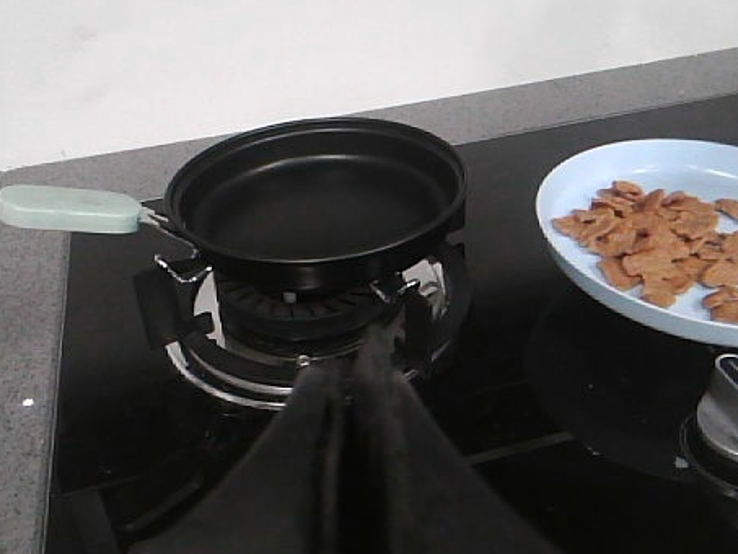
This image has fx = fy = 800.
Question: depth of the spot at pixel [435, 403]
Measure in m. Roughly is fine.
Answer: 0.41 meters

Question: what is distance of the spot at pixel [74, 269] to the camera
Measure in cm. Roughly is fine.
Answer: 54 centimeters

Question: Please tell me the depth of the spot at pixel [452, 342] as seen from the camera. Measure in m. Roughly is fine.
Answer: 0.45 meters

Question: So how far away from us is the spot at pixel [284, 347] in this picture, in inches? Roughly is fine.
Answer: 17 inches

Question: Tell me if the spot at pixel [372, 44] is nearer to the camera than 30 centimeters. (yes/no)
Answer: no

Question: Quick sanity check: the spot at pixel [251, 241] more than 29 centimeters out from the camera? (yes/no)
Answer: yes

